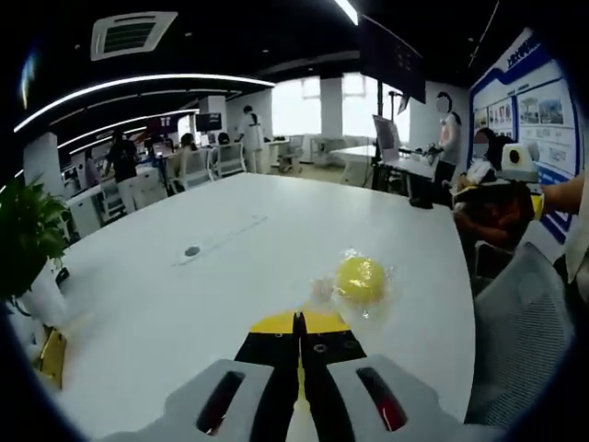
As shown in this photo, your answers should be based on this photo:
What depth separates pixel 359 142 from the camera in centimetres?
434.6

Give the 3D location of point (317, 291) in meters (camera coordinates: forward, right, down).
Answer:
(0.313, 0.032, 0.118)

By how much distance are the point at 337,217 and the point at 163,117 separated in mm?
3380

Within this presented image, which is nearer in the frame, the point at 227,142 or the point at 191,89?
the point at 227,142

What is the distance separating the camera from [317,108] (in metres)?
4.620

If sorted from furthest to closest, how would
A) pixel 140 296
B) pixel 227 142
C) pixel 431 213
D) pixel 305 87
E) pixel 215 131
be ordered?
pixel 305 87 > pixel 215 131 > pixel 227 142 > pixel 431 213 > pixel 140 296

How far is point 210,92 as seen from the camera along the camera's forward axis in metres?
4.891

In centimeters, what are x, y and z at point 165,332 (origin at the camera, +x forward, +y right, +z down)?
(21.3, -20.7, 17.4)

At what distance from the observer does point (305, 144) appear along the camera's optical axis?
4925mm

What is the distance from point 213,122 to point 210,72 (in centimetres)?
152.7

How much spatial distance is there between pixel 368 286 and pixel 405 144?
4691mm

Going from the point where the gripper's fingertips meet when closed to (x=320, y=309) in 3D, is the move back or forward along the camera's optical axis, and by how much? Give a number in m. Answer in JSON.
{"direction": "forward", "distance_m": 0.152}

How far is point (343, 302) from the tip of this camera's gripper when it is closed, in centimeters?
19.7

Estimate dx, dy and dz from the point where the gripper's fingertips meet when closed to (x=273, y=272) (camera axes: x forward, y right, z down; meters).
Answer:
(0.237, -0.044, 0.047)

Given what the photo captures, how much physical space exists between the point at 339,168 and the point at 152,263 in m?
4.832

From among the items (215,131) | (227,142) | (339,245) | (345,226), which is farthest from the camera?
(215,131)

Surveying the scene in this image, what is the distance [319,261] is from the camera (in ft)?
1.266

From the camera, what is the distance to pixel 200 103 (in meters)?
5.157

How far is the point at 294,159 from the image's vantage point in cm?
465.0

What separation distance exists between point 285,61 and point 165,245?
15.786 ft

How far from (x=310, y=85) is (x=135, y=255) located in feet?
18.419

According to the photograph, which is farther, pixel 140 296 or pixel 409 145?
pixel 409 145

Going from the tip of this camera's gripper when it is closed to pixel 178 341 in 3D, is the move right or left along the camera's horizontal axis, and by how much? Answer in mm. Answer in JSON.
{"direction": "left", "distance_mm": 175}

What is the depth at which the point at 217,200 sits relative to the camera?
2.449ft

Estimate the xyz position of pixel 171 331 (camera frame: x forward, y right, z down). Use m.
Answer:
(0.218, -0.196, 0.172)

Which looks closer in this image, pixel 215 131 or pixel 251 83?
pixel 215 131

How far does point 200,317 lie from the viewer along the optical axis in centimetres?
25.4
